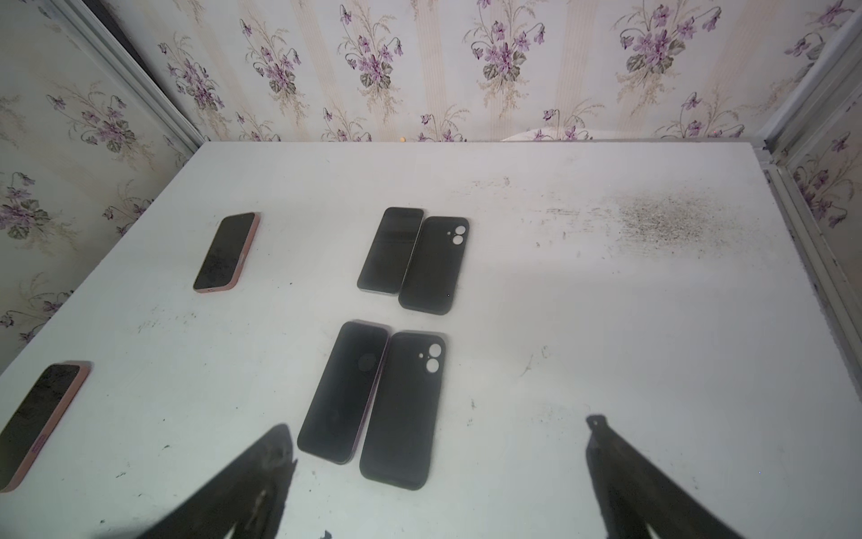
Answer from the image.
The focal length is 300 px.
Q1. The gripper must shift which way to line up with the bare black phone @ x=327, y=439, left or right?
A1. left

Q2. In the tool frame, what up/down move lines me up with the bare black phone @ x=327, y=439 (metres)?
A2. down: 0.228

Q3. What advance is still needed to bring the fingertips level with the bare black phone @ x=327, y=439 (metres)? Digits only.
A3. 0.162

